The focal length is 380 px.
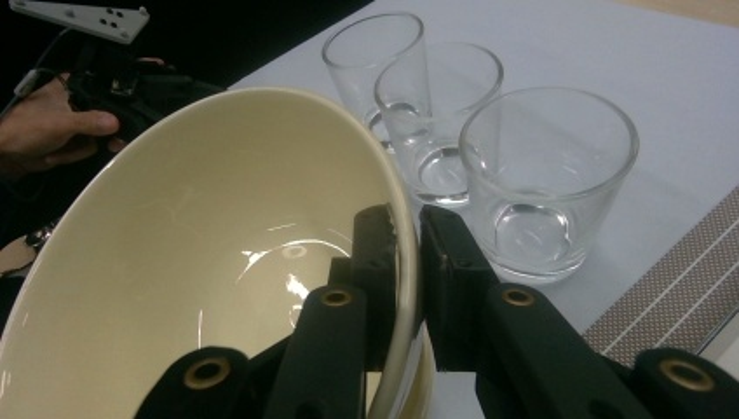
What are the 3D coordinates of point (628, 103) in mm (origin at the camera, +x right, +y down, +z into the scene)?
(193, -79, 281)

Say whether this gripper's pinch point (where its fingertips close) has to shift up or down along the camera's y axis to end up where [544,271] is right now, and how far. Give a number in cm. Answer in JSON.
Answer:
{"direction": "down", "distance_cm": 2.8}

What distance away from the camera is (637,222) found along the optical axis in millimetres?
223

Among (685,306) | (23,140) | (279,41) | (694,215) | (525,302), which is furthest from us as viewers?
(279,41)

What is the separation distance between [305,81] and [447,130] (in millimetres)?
263

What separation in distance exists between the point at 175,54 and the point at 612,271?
52.0cm

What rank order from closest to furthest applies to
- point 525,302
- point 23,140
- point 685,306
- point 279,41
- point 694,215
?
point 525,302 → point 685,306 → point 694,215 → point 23,140 → point 279,41

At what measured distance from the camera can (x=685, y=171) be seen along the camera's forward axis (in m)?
0.235

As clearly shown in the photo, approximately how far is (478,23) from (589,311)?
32.1cm

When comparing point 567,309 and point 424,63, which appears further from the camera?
point 424,63

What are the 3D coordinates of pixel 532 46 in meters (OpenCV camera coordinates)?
(0.153, -0.153, 0.352)

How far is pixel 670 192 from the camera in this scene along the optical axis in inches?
9.00

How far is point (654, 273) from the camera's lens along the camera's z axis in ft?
0.665

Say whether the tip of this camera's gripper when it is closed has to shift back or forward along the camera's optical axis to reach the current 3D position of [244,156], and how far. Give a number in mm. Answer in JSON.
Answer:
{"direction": "forward", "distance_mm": 18}

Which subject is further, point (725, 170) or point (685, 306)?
point (725, 170)

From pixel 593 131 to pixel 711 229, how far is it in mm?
98

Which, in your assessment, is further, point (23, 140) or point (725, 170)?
point (23, 140)

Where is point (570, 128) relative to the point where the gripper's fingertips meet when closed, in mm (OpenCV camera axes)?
(96, -49, 83)

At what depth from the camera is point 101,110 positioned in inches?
12.63

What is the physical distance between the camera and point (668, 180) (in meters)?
0.234

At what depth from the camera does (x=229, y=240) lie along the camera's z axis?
155mm

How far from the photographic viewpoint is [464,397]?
0.190m

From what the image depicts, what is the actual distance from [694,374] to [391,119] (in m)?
0.179

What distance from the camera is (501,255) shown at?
0.207 m

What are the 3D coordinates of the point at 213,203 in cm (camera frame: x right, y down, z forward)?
(-6.0, -0.2, 14.5)

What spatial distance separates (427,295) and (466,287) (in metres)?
0.011

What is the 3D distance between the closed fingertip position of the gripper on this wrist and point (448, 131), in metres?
0.109
